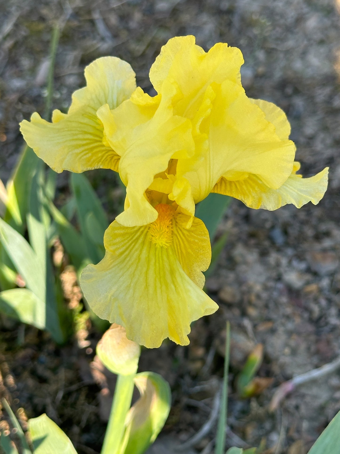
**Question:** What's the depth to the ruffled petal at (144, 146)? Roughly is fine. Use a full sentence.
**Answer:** Relative to the camera, the ruffled petal at (144, 146) sits at a depth of 20 cm.

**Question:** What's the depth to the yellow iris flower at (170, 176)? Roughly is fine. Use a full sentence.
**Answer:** Relative to the camera, the yellow iris flower at (170, 176) sits at a depth of 21 cm.

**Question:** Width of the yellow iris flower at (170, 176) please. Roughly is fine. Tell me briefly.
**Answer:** The yellow iris flower at (170, 176) measures 11 cm across.

